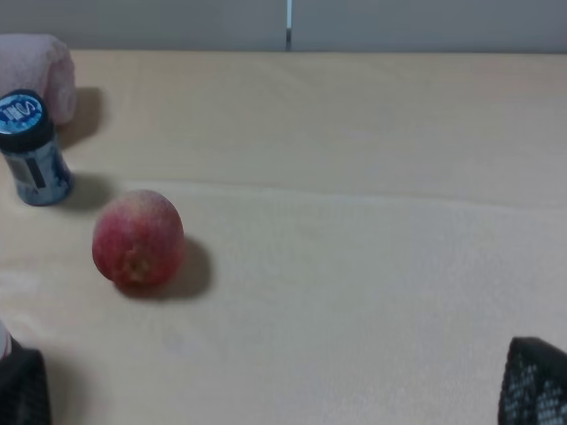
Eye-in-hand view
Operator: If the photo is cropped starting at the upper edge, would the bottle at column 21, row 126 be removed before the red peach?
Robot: Yes.
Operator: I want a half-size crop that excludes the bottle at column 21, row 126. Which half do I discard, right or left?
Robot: Left.
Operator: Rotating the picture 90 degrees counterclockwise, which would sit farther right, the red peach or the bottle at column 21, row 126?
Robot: The red peach.
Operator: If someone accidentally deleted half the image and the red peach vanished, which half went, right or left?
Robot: Left.
